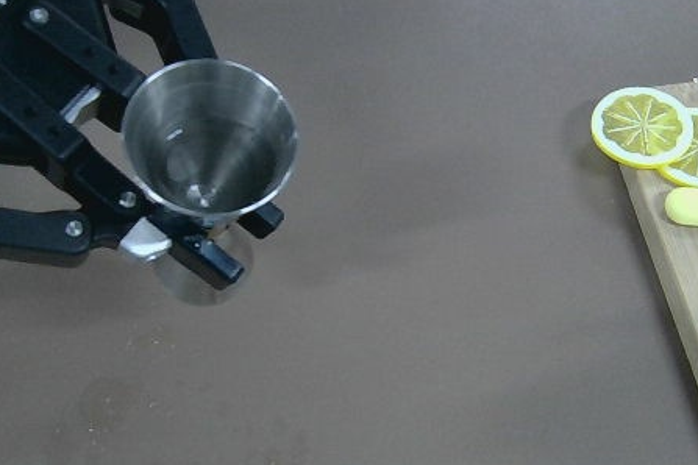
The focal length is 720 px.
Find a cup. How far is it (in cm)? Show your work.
Pixel: (210, 133)
Endpoints: (138, 174), (285, 100)
Size in pixels = sqrt((285 - 138)**2 + (174 - 100)**2) = 165 px
Physical size ~ 4.8 cm
Depth = focal length * physical size / size in pixels = 720 * 4.8 / 165 = 20.9 cm
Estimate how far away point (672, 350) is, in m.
0.401
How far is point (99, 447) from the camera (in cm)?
37.4
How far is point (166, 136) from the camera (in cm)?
22.6
